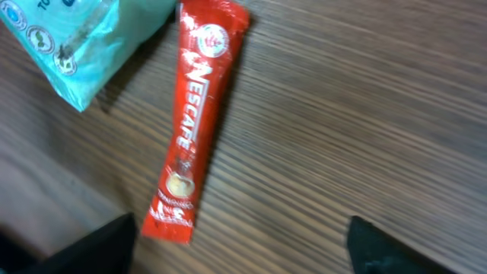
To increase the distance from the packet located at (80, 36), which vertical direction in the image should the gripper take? Down.
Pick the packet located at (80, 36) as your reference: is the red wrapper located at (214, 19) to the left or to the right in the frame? Right.
